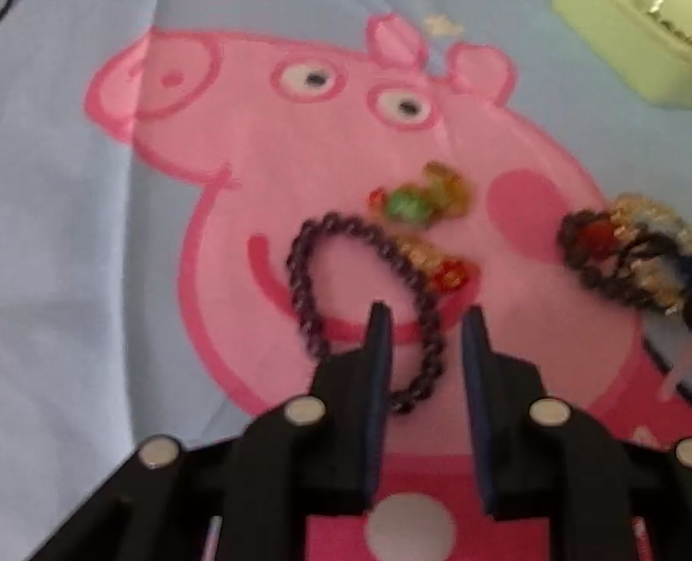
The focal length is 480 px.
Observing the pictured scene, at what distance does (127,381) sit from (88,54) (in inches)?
6.43

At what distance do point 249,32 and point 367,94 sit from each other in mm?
74

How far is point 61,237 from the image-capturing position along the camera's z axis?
0.472 feet

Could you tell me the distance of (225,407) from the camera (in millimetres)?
129

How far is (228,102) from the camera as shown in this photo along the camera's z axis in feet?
0.620

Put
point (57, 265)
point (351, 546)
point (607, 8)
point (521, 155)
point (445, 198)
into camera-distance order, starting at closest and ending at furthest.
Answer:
1. point (351, 546)
2. point (57, 265)
3. point (445, 198)
4. point (521, 155)
5. point (607, 8)

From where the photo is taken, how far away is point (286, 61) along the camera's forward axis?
20.9 centimetres

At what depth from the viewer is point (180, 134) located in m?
0.176

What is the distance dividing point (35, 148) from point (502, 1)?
313 millimetres

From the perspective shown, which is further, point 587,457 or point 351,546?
point 351,546

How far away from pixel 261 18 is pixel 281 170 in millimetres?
112

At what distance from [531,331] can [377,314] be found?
6.8 centimetres

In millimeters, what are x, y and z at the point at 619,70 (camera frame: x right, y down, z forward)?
(181, -138, 259)

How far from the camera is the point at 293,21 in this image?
22.9 cm

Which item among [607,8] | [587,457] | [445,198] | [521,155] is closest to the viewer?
[587,457]

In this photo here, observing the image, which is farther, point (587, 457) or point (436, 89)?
point (436, 89)

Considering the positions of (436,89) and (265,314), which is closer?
(265,314)

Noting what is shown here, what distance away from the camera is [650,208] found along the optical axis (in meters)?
0.192

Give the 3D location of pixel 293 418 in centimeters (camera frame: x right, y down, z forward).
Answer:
(-1.0, 2.4, 8.1)

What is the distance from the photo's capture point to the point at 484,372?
0.308 ft

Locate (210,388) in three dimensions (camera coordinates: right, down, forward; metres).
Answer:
(-0.039, 0.031, 0.131)

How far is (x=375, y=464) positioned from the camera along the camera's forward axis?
0.263ft

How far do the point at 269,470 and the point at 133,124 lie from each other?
15.7 cm
